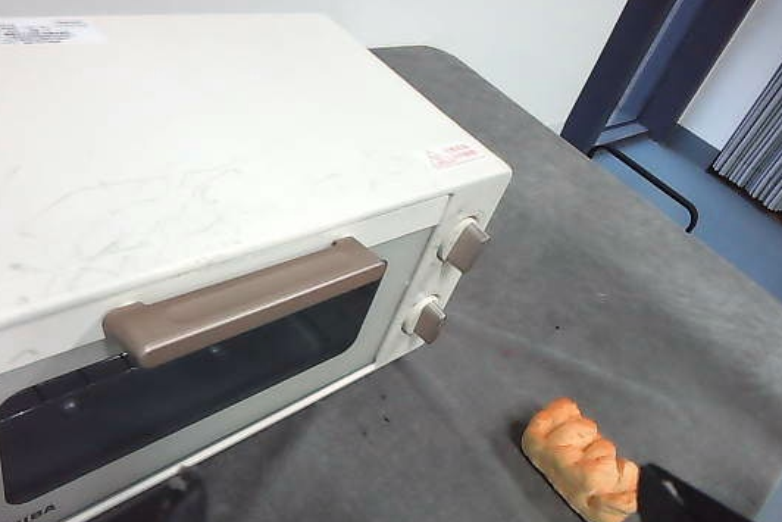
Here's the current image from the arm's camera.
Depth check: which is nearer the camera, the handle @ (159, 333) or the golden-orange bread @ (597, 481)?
The handle is closer.

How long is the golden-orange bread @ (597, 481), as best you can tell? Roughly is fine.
10 centimetres, roughly.

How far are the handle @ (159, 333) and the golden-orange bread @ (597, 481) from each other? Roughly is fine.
About 35 centimetres.

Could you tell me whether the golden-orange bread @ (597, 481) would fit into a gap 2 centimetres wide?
no

